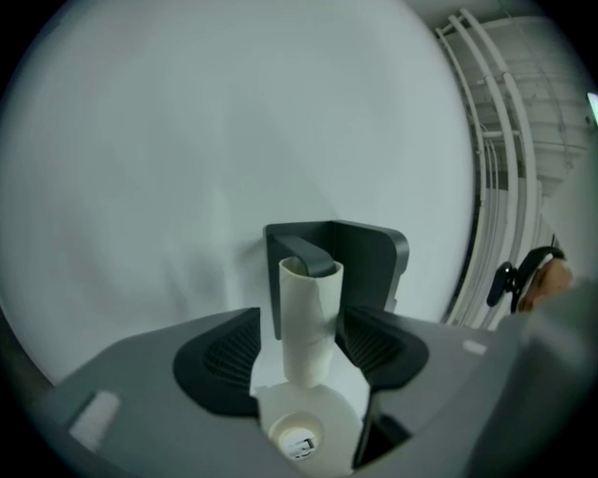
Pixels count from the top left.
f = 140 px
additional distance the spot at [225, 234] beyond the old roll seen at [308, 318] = 5.2 cm
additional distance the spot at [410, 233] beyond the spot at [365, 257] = 8.8 cm
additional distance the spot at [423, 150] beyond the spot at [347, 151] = 3.9 cm
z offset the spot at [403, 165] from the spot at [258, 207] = 4.8 cm
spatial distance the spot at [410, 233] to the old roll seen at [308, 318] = 23.6 cm
